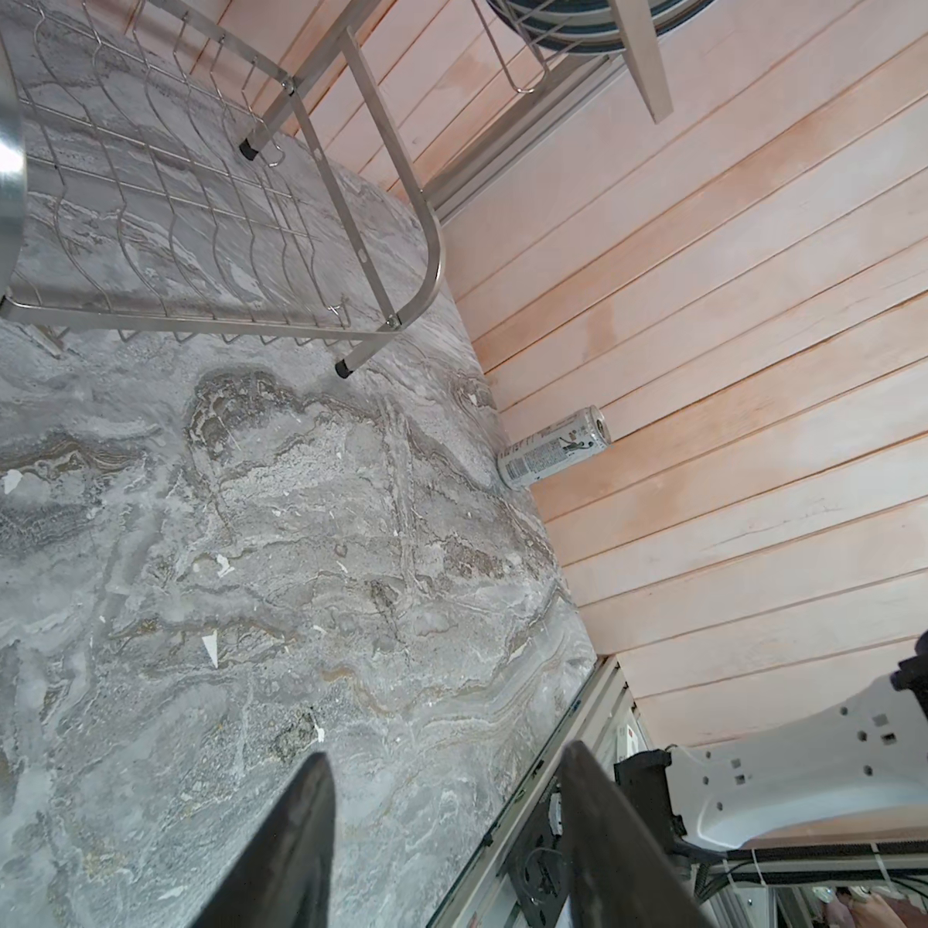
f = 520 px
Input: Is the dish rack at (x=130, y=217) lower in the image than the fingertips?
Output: no
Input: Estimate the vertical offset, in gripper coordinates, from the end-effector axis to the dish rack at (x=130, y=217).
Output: up by 0.077m
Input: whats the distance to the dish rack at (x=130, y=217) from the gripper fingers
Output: roughly 0.435m
